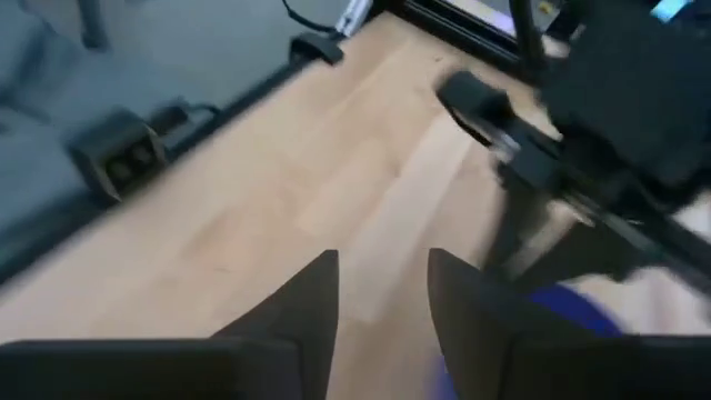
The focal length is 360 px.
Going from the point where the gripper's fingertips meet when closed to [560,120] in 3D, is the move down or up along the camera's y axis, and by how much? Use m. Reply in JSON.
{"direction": "up", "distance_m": 0.050}

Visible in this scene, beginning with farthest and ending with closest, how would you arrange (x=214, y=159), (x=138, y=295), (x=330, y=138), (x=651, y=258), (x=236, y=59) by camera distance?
1. (x=236, y=59)
2. (x=330, y=138)
3. (x=214, y=159)
4. (x=138, y=295)
5. (x=651, y=258)

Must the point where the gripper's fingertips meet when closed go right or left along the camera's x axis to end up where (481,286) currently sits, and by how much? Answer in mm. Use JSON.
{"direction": "right", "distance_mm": 18}

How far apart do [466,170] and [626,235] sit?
0.738ft

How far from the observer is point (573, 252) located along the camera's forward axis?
14.4 centimetres

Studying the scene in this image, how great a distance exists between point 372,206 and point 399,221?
0.084 feet

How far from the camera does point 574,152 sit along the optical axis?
0.479ft

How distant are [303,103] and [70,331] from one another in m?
0.26

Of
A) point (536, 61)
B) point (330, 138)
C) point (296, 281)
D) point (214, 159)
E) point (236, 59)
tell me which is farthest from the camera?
point (536, 61)

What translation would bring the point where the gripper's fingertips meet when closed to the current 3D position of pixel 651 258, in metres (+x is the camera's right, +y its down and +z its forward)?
(0.101, 0.002, 0.025)

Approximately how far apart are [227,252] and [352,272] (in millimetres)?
89

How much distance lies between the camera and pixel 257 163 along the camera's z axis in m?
0.30

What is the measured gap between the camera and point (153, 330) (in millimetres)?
211

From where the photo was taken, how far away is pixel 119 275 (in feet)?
0.74

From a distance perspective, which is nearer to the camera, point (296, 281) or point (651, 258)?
point (296, 281)

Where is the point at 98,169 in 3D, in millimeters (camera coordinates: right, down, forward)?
(-153, -21, 217)

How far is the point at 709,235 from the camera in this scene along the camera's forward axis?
0.39 m

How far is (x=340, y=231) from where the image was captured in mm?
282

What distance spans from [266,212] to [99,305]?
0.12 m

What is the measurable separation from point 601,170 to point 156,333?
0.788 feet

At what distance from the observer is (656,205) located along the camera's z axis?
0.14 m

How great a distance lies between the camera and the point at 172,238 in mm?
246

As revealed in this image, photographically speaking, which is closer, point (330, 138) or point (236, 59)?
point (330, 138)

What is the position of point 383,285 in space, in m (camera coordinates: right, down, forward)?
(0.023, 0.059, 0.265)

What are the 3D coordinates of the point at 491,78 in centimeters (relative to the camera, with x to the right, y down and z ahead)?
(18.1, -16.3, 47.0)

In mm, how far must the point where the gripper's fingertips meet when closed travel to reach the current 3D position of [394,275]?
167
